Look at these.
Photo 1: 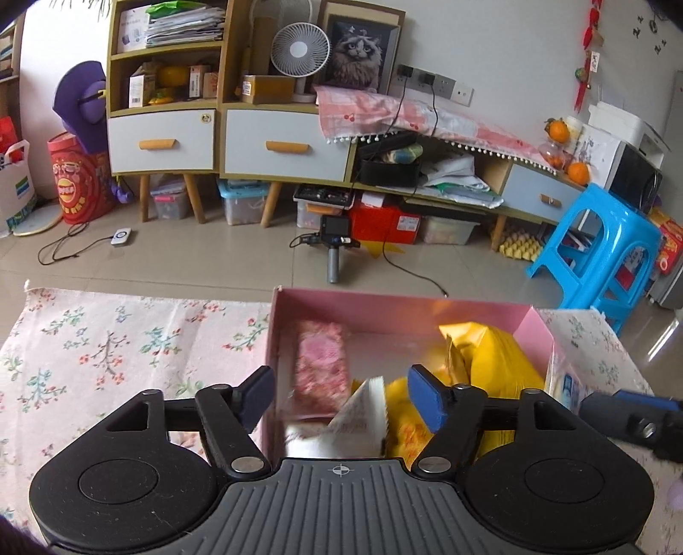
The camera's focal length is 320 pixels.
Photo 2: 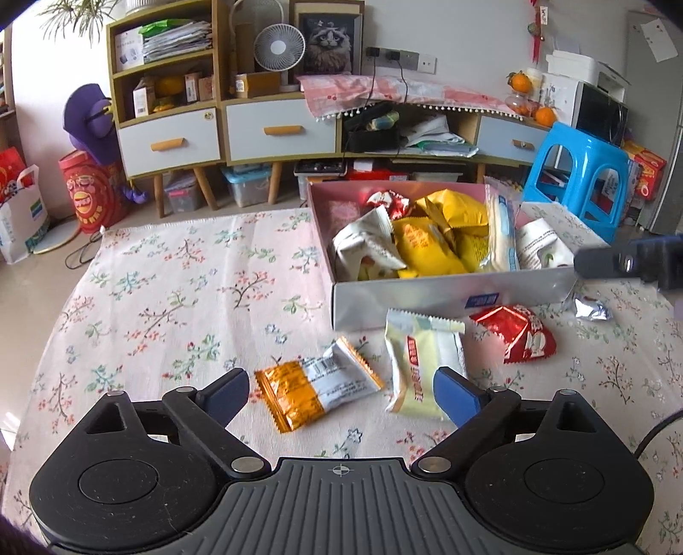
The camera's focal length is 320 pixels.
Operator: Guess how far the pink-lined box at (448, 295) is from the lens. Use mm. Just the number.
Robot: 233
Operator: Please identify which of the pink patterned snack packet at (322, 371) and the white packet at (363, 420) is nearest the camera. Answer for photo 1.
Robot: white packet
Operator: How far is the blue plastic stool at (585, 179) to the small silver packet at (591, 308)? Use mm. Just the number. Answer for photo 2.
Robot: 883
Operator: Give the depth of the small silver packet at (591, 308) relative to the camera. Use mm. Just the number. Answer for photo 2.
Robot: 247
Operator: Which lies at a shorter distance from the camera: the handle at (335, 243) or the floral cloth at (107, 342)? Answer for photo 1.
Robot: floral cloth
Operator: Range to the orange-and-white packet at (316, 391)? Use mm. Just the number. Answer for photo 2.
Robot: 193
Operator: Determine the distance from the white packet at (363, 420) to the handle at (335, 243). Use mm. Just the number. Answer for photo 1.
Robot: 690
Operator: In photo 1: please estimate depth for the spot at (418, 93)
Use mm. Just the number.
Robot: 948
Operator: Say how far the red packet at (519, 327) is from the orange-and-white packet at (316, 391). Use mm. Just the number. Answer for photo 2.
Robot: 152
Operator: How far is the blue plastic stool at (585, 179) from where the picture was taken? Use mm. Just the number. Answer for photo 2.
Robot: 791
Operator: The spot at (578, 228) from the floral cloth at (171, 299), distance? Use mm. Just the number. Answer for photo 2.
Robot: 596
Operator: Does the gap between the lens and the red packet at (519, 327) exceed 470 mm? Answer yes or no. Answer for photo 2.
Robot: No
